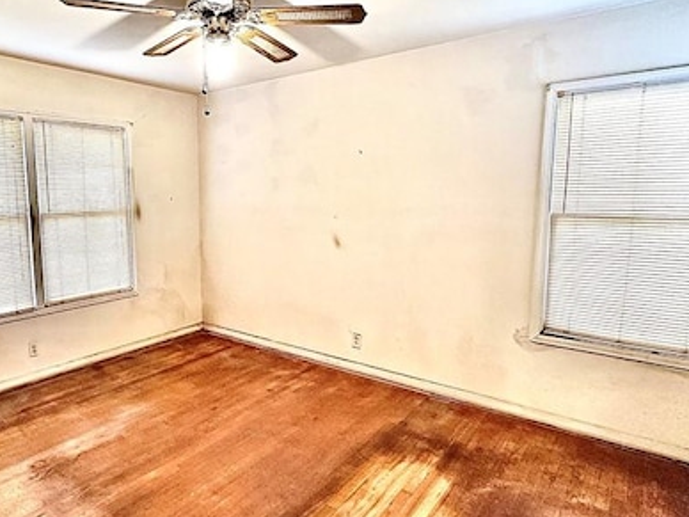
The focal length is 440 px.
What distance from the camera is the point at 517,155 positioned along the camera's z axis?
3.17m

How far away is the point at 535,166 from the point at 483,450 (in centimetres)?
181

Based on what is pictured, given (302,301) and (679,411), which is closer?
(679,411)

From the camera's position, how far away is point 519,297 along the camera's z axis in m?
3.26

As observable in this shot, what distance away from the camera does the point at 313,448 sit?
108 inches

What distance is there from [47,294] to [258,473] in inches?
93.4

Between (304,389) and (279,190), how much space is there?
1.82 meters

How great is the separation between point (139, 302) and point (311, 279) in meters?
1.76

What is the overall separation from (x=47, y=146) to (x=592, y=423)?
4.40m

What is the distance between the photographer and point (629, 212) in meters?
2.90

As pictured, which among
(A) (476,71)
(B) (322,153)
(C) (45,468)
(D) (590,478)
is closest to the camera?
(C) (45,468)

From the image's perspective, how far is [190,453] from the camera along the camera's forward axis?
8.37ft

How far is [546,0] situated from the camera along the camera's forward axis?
2.68 m

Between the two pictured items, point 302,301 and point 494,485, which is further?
point 302,301

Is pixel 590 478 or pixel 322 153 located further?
pixel 322 153

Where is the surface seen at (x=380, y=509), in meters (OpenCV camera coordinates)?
(0.15, 1.22, 2.26)

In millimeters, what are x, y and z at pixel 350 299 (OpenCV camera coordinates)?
(5, 348, 3905)

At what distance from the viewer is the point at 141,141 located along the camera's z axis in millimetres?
3975

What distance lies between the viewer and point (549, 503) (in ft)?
8.03

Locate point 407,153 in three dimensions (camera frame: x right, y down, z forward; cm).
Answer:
(44, -81, 351)

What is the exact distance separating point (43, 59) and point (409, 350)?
370cm

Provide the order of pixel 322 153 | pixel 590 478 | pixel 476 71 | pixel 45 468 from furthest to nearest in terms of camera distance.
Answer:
pixel 322 153 → pixel 476 71 → pixel 590 478 → pixel 45 468

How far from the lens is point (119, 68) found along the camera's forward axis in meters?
3.41
